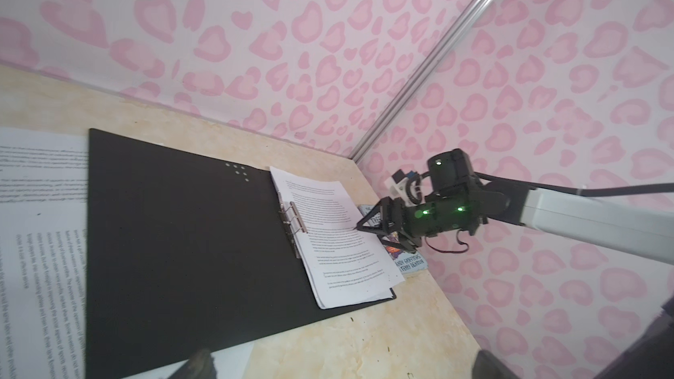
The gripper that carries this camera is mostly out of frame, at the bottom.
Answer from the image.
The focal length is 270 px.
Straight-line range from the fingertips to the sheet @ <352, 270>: 44.2 centimeters.
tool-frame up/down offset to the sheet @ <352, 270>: Down by 24.9 centimeters.
